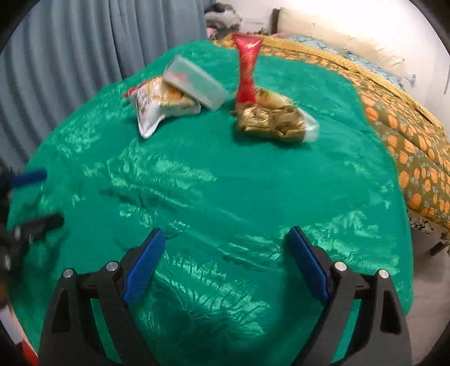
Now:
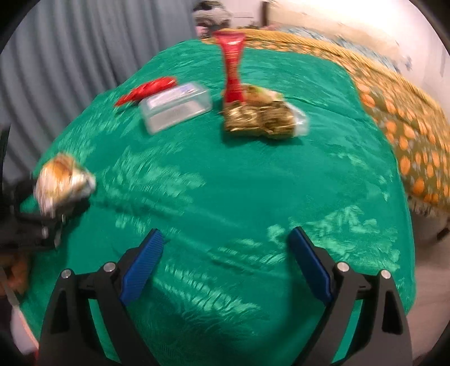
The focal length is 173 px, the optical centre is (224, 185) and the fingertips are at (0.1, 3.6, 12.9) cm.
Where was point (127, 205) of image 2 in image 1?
[133, 195]
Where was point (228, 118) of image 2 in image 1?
[242, 118]
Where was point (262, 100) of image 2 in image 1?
[274, 104]
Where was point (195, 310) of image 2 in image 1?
[203, 307]
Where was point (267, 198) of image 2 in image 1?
[277, 198]
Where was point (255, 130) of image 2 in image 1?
[267, 131]
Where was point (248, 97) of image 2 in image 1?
[260, 100]
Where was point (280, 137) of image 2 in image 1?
[290, 140]
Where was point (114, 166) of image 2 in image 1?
[120, 155]
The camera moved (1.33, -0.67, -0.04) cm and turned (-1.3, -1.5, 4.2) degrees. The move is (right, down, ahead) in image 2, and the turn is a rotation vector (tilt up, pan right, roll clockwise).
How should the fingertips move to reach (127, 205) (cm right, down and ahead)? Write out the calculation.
In image 1: (133, 195)
Lens distortion: too large to triangulate
Depth by eye ~ 14.3 cm
Right of the camera ~ -9.2 cm
Down from the camera ~ 1.9 cm
Offset = (right, down, depth) - fingertips = (-9.2, 1.9, 14.3) - (0.1, 3.6, 12.9) = (-9.3, -1.7, 1.4) cm
Is that point where the fingertips would close? no
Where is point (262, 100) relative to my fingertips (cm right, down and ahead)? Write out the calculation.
In image 1: (274, 104)
Lens distortion: too large to triangulate
Depth by eye ~ 20.4 cm
Right of the camera ~ 5.0 cm
Down from the camera ~ -11.1 cm
Offset = (right, down, depth) - fingertips = (5.0, -11.1, 20.4) - (0.1, 3.6, 12.9) = (4.9, -14.7, 7.5) cm
Is that point where the fingertips would close? no
